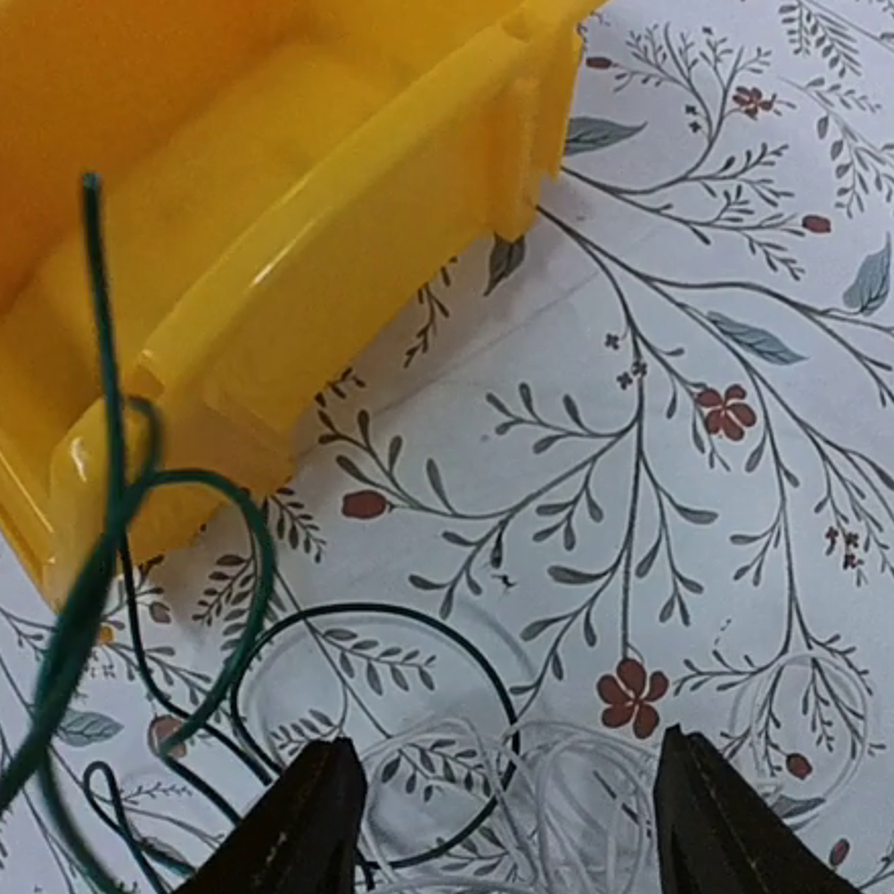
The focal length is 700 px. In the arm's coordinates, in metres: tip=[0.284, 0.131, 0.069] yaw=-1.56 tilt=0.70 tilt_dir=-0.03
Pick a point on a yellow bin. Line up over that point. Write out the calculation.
Yellow bin: at (309, 111)
Spot straight below the gripper: (494, 705)
Error right in the picture ≈ -0.053 m
Error up in the picture ≈ 0.165 m
Picture right, in the arm's axes = (cos(yaw), sin(yaw)) = (cos(-1.56), sin(-1.56)) = (0.011, -1.000)
Picture up, in the arm's axes = (-sin(yaw), cos(yaw)) = (1.000, 0.011)
Move = error right * picture right + error up * picture up = -0.053 * (0.011, -1.000) + 0.165 * (1.000, 0.011) = (0.164, 0.055) m
Target = tip + move = (0.284, 0.131) + (0.164, 0.055) = (0.448, 0.186) m
Distance to move = sqrt(0.164^2 + 0.055^2) = 0.173 m
Already lined up (within 0.02 m)? 0.173 >= 0.02, so no
